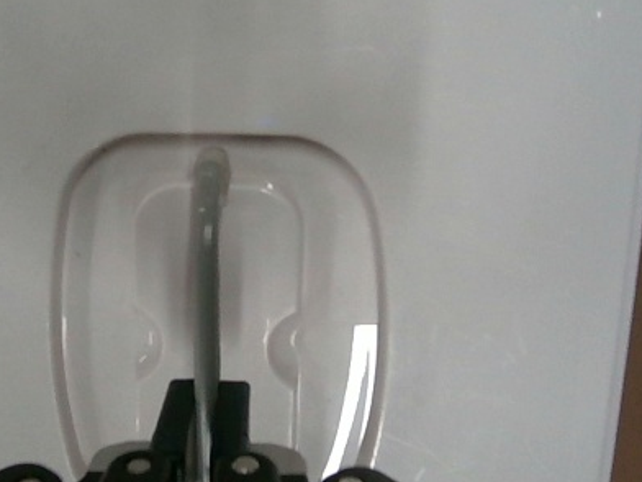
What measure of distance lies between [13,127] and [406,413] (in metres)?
0.14

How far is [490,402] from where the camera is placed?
188 mm

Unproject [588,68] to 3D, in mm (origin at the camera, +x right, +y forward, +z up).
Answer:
(68, 167, 44)

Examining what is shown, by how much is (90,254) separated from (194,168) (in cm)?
4.0

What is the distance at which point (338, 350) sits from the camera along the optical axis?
184 millimetres

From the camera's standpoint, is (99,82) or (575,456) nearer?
(99,82)

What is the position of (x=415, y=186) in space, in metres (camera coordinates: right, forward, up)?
(0.025, 0.172, 0.015)

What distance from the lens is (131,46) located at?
162 mm

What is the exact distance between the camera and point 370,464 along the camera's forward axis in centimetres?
19.3

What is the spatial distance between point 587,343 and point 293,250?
3.34 inches

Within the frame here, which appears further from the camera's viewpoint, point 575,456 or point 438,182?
point 575,456

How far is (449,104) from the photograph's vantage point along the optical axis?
167mm

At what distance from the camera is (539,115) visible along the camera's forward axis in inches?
6.66

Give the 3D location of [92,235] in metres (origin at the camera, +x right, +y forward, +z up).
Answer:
(-0.065, 0.176, 0.002)

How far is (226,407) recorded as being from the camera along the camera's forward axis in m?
0.15

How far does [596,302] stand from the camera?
18.3 centimetres

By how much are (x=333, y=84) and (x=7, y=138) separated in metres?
0.09

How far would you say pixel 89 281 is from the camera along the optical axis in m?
0.18

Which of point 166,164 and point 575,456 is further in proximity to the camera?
point 575,456

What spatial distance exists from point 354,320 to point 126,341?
66 mm

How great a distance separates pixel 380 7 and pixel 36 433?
16.1cm
